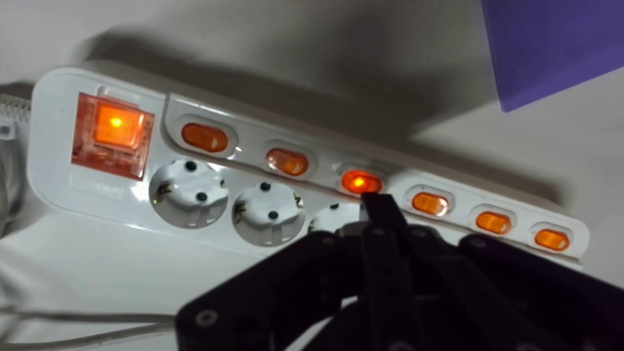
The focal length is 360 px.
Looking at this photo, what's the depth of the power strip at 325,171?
19.0cm, roughly.
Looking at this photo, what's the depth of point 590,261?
27.6cm, roughly.
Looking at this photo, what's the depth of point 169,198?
19.7cm, roughly.
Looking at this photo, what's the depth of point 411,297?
8.7cm, roughly.
